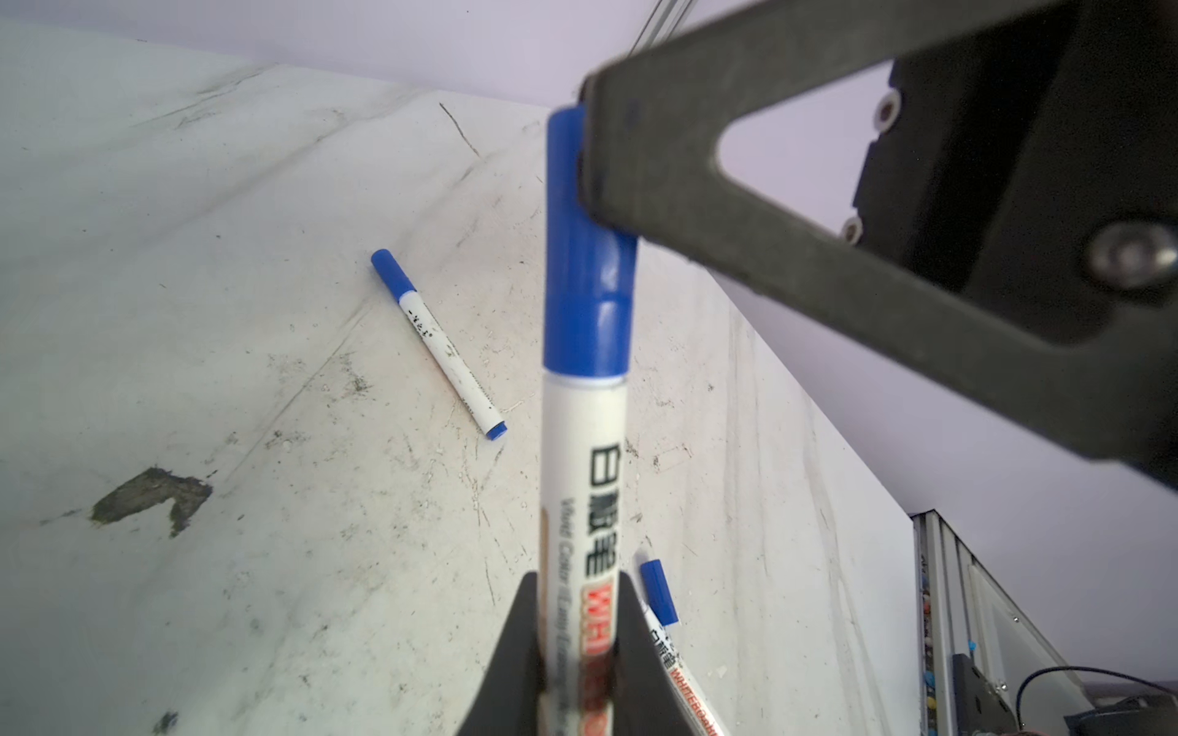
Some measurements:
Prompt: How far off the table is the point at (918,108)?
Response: ~23 cm

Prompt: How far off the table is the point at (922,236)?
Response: ~22 cm

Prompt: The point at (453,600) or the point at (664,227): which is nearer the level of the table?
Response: the point at (453,600)

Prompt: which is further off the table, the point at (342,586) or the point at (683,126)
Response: the point at (683,126)

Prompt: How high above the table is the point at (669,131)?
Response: ~21 cm

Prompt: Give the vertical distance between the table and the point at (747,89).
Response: ~22 cm

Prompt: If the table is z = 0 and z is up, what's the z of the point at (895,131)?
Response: ~22 cm

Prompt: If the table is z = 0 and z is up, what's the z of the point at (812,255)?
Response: ~21 cm

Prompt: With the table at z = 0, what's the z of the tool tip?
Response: ~13 cm

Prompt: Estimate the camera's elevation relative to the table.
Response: ~22 cm

